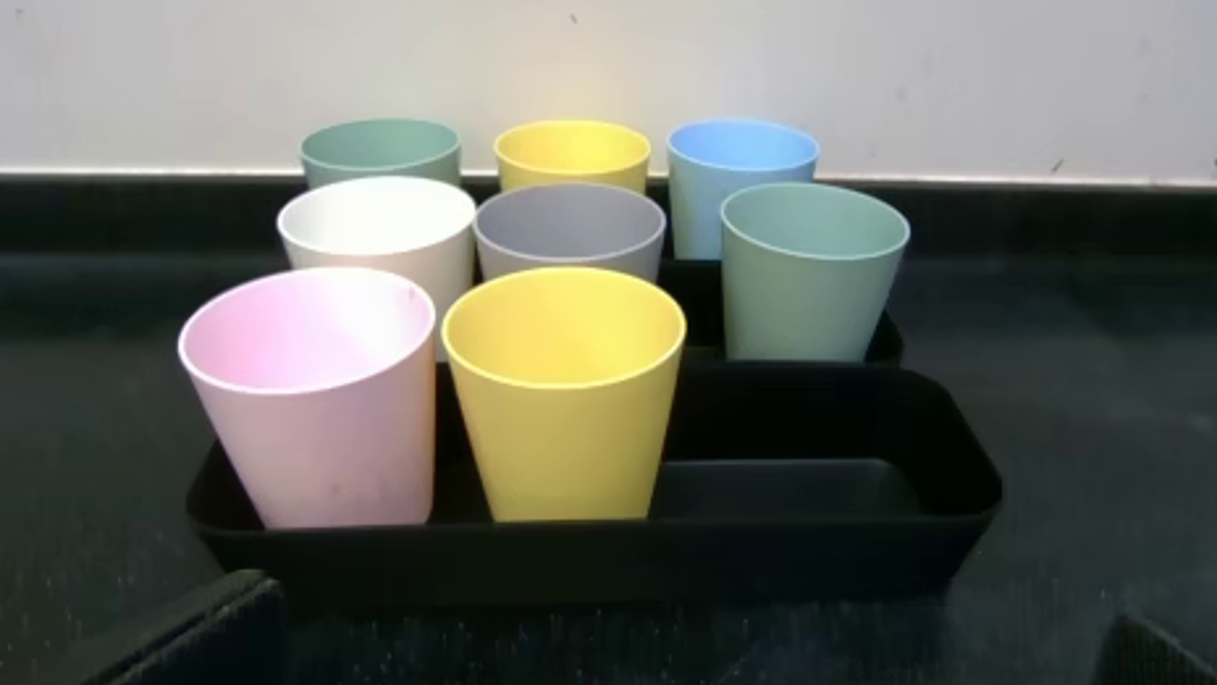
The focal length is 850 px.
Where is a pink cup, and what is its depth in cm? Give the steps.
Position in the image: (308, 347)
Endpoints: (306, 271), (306, 526)
Apparent size = 526 - 271 = 255 px
True size ~ 8.9 cm
Depth = focal length * true size / apparent size = 850 * 8.9 / 255 = 29.7 cm
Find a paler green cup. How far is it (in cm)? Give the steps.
Position in the image: (832, 295)
Endpoints: (725, 272), (895, 272)
Apparent size = 895 - 725 = 170 px
True size ~ 7.0 cm
Depth = focal length * true size / apparent size = 850 * 7.0 / 170 = 35.0 cm
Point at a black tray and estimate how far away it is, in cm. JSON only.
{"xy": [827, 492], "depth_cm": 34.8}
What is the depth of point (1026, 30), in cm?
50.3
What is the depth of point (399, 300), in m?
0.295
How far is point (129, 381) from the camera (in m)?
0.398
